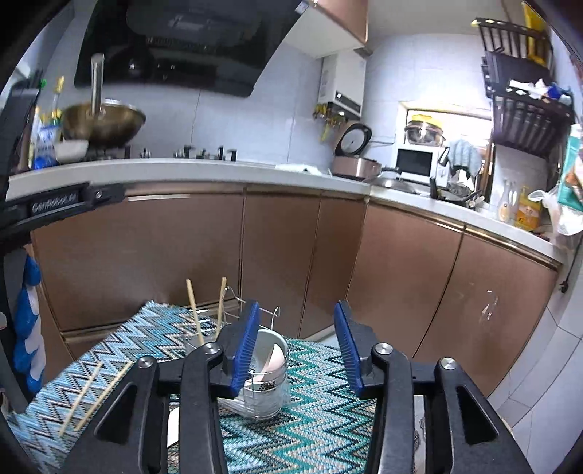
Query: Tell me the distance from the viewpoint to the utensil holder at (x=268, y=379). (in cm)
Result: Around 21.7 cm.
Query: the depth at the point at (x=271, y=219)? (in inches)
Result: Roughly 25.5 in from the viewpoint.
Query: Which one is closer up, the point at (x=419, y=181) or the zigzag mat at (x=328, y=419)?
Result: The zigzag mat at (x=328, y=419) is nearer the lens.
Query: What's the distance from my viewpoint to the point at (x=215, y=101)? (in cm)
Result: 87.4 cm.
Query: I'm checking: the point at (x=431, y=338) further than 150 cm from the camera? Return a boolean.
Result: False
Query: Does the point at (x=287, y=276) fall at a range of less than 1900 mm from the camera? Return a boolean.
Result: True
